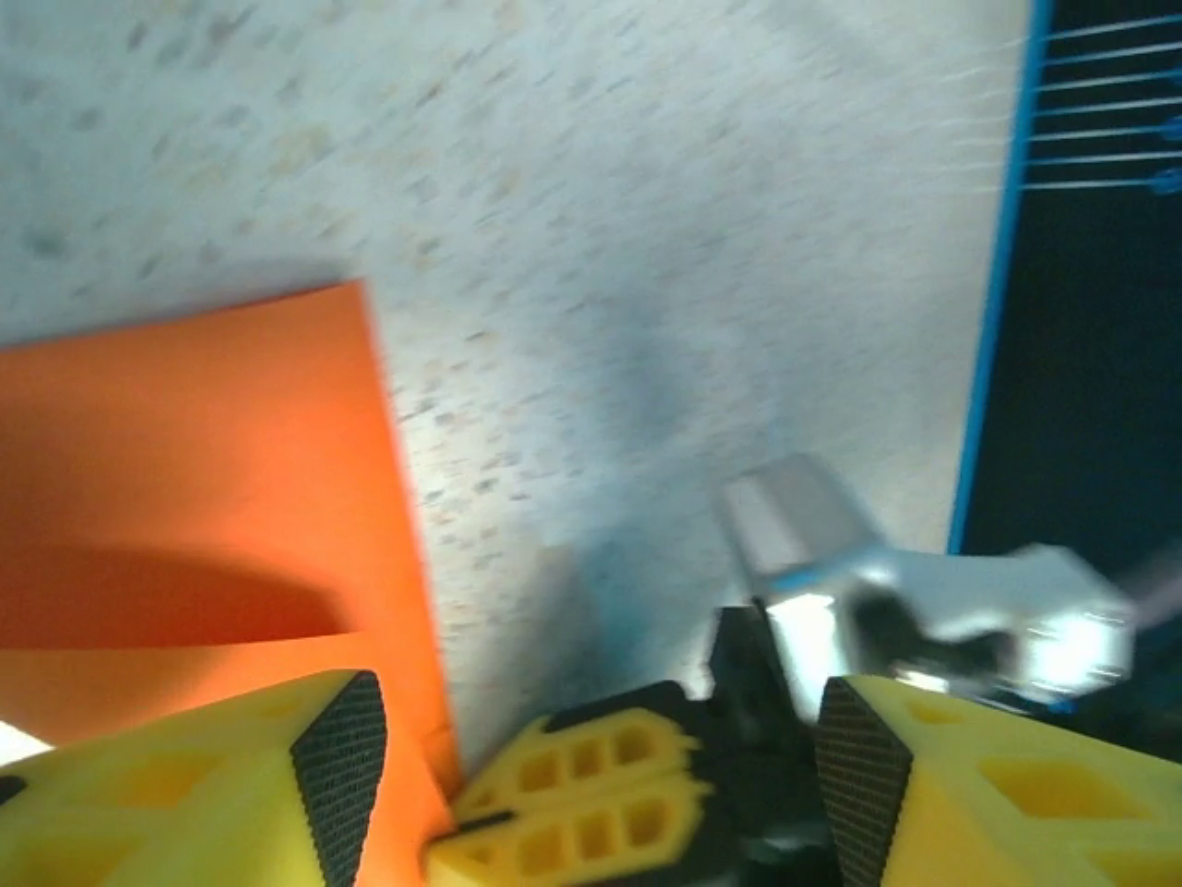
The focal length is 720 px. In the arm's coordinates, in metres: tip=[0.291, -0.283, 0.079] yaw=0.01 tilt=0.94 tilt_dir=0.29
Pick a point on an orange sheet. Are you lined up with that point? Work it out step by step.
Orange sheet: at (207, 534)
Spot straight below the gripper: (312, 570)
Offset right in the image ≈ -0.018 m
Offset up in the image ≈ 0.012 m
Image right, in the arm's axes = (cos(yaw), sin(yaw)) = (cos(0.01), sin(0.01)) = (1.000, 0.010)
Image up, in the arm's axes = (-sin(yaw), cos(yaw)) = (-0.010, 1.000)
Move = offset right × image right + offset up × image up = -0.018 × (1.000, 0.010) + 0.012 × (-0.010, 1.000) = (-0.018, 0.012) m
Target = tip + move = (0.291, -0.283) + (-0.018, 0.012) = (0.273, -0.271) m
Distance to move = √((-0.018)² + 0.012²) = 0.022 m
Lined up (within 0.02 m)? 0.022 ≥ 0.02, so no
